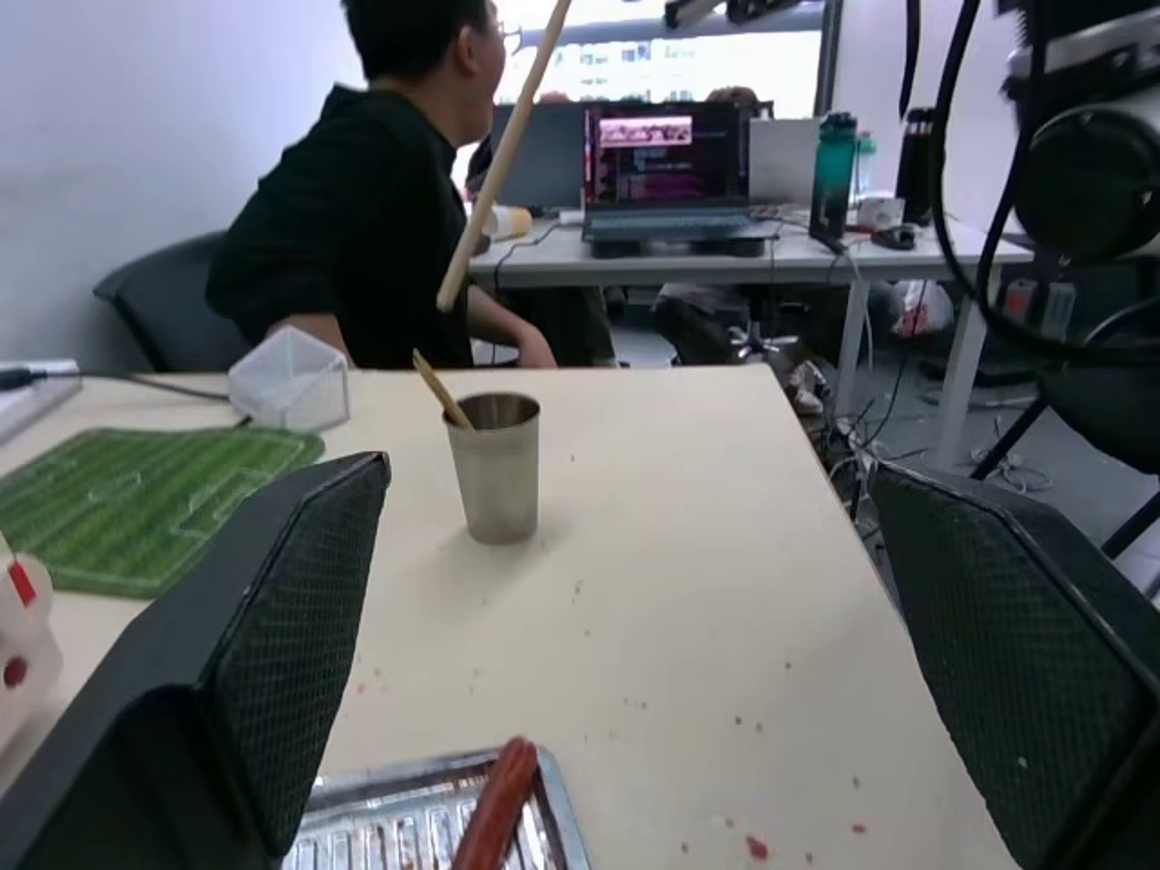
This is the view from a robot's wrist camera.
Prompt: please estimate depth for the sausage
Give it in centimetres.
Response: 28.3

Prompt: Would you mind estimating how wide the metal cup is, in centimetres?
Response: 5.1

Prompt: What is the longest dimension of the metal cup, in centimetres?
Response: 10.0

Prompt: Of the two, the wooden skewer located at column 425, row 370 and the tray, which is closest to the camera?
Response: tray

